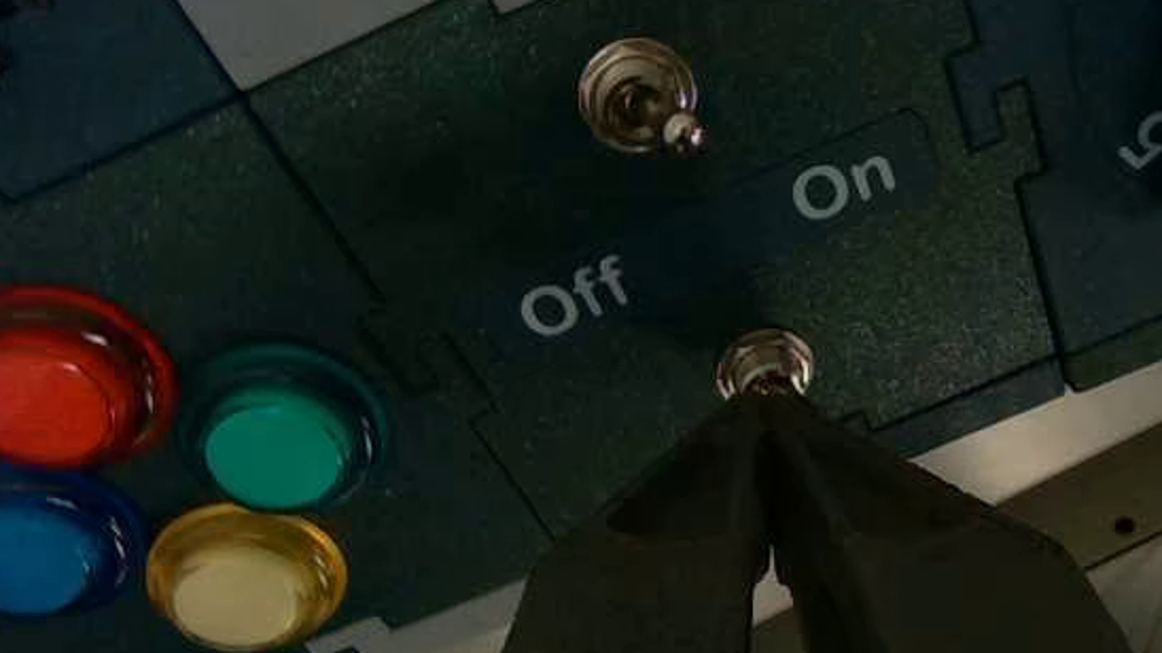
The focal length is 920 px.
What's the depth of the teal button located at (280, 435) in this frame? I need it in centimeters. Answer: 14.4
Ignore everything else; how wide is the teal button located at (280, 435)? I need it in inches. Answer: 0.9
